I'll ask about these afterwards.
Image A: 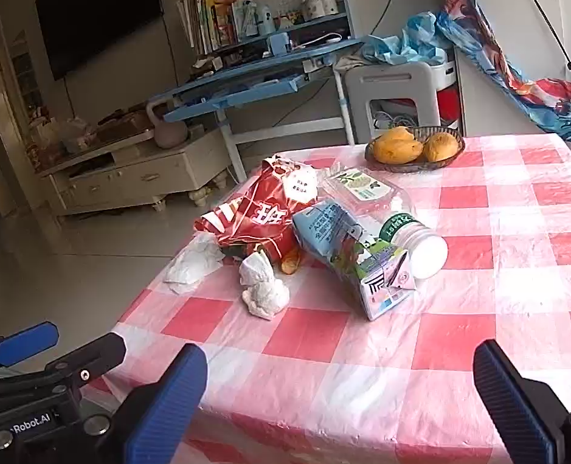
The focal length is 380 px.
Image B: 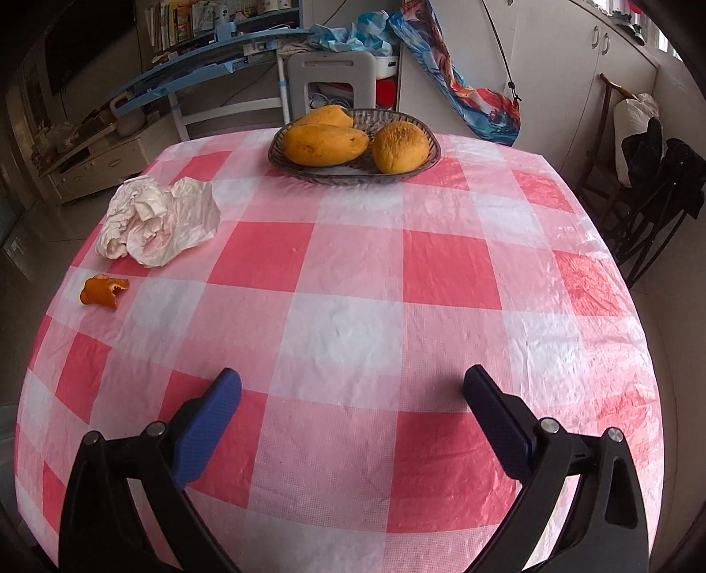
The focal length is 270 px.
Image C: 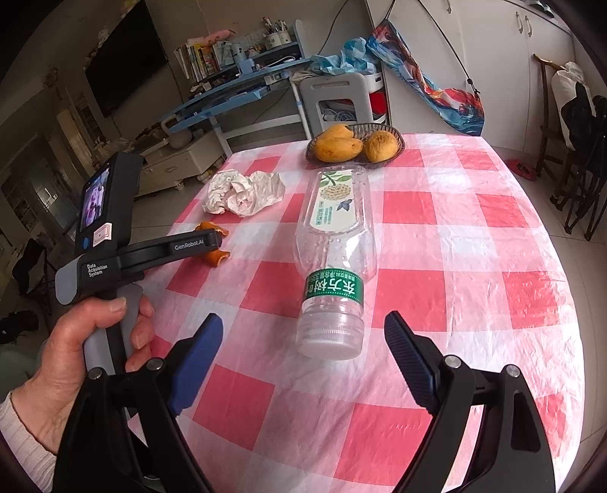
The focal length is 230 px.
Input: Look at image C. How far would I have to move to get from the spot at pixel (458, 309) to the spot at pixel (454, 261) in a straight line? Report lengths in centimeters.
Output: 4.5 centimeters
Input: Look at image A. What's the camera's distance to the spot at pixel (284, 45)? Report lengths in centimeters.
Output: 120.5 centimeters
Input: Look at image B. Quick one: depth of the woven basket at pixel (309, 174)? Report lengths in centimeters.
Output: 18.7 centimeters
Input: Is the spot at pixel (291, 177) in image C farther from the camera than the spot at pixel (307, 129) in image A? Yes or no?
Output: no
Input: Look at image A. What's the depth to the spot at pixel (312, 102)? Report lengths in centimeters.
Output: 162.2 centimeters
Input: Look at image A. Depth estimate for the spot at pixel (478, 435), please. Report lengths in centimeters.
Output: 16.3 centimeters
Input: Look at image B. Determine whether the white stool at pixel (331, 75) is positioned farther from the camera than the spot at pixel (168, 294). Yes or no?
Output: yes
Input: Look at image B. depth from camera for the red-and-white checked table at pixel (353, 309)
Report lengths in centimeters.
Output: 13.4 centimeters
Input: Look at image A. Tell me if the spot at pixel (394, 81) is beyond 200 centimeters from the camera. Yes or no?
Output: no
